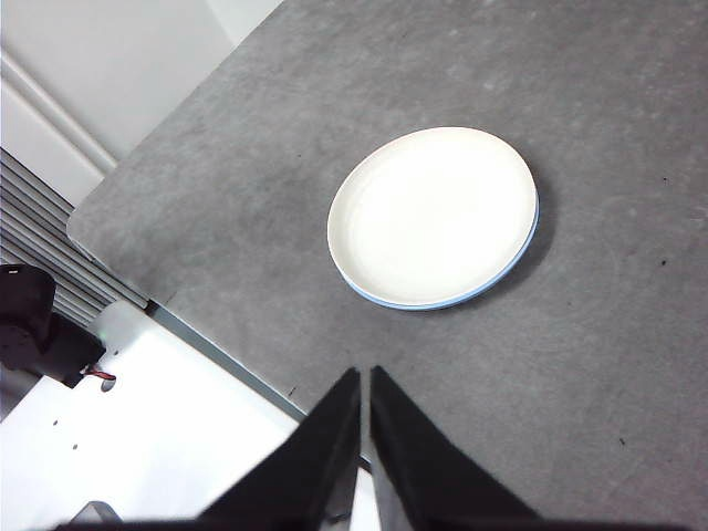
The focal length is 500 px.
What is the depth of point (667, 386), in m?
0.345
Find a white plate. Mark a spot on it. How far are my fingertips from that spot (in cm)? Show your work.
Where the fingertips would meet: at (366, 383), depth ~ 12.3 cm
White plate: at (434, 218), depth ~ 49.2 cm
Forward = object depth - fingertip depth = 49.2 - 12.3 = 36.9 cm
Right of the fingertips ~ 6.9 cm
Down from the fingertips ~ -7.5 cm
Distance = sqrt(forward**2 + right**2 + down**2) = sqrt(36.9**2 + 6.9**2 + (-7.5)**2) = 38.3 cm
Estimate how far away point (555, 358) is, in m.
0.383
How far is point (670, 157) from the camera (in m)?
0.442
